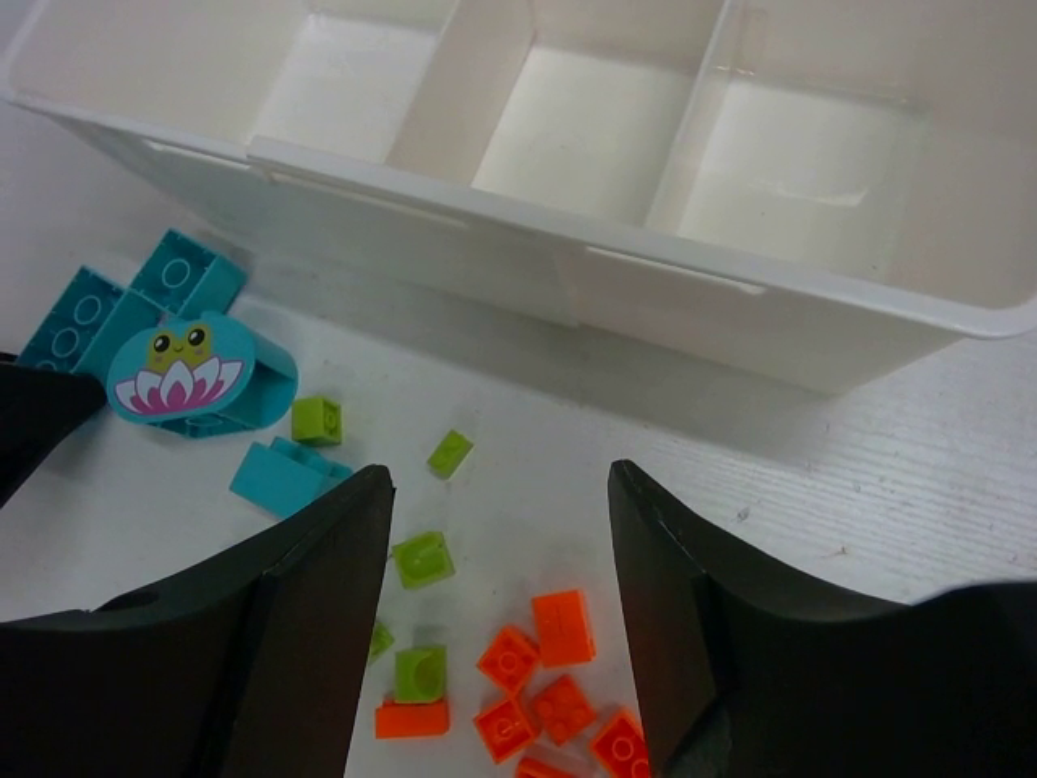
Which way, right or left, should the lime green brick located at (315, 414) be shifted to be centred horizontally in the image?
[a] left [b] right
b
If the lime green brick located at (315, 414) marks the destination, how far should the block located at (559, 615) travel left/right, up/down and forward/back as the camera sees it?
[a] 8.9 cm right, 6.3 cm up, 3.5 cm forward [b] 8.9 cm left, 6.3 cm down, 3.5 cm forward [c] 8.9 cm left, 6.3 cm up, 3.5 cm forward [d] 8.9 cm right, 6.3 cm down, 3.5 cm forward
c
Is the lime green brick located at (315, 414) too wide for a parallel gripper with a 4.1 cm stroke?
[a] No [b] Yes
a
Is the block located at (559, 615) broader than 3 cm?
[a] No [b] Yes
a
